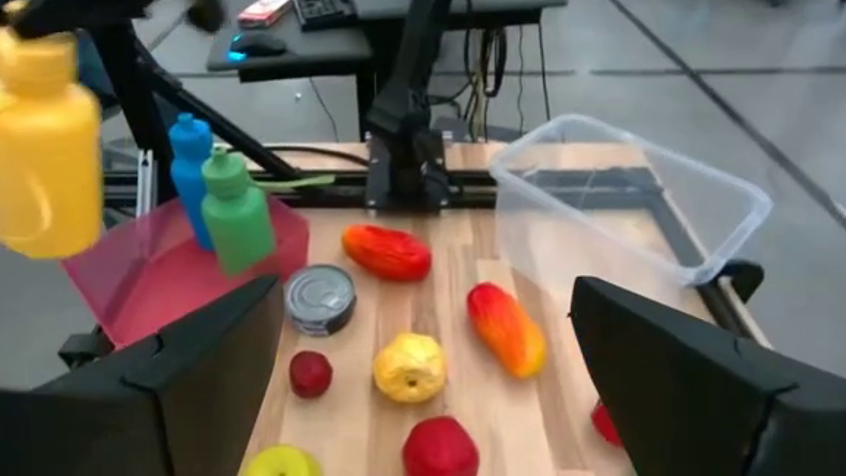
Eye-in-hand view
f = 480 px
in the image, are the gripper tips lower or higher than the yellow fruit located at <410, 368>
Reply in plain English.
In the image, the gripper tips appear higher than the yellow fruit located at <410, 368>.
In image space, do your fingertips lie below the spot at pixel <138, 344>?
No.
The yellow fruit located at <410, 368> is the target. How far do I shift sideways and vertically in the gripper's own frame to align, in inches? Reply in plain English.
The in-plane displacement from the gripper axis to the yellow fruit located at <410, 368> amounts to 0.6 inches to the right and 9.6 inches down.
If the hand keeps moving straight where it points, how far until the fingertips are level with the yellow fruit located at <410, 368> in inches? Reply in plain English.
Approx. 11.1 inches.
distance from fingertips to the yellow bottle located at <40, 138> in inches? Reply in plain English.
It's 12.6 inches.
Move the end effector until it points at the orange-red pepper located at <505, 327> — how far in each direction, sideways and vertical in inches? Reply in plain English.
About 4.7 inches to the right and 9.3 inches down.
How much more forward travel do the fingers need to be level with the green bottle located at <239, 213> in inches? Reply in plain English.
15.6 inches along the approach axis.
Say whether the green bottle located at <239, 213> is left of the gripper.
Yes
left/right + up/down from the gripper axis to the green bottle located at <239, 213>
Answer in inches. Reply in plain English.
To center the green bottle located at <239, 213> on the tool axis, the gripper moves 6.7 inches to the left and 5.0 inches down.
